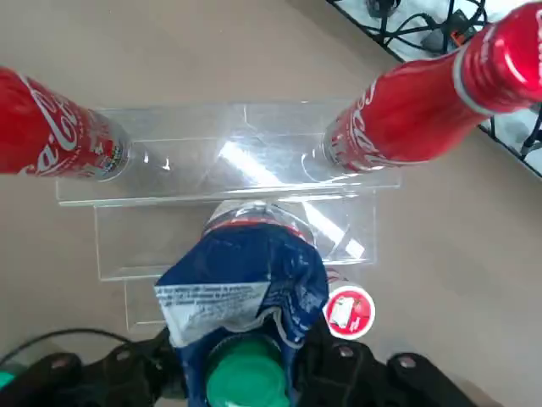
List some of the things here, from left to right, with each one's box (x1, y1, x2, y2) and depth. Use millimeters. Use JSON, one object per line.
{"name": "red Coca-Cola bottle", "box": [0, 67, 130, 181], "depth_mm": 157}
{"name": "clear acrylic stand", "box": [57, 100, 401, 206], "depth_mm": 272}
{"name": "clear acrylic stand", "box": [124, 277, 165, 334], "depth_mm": 422}
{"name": "red Coca-Cola bottle", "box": [320, 3, 542, 172], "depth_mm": 138}
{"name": "small red white container", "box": [323, 268, 375, 341], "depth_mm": 324}

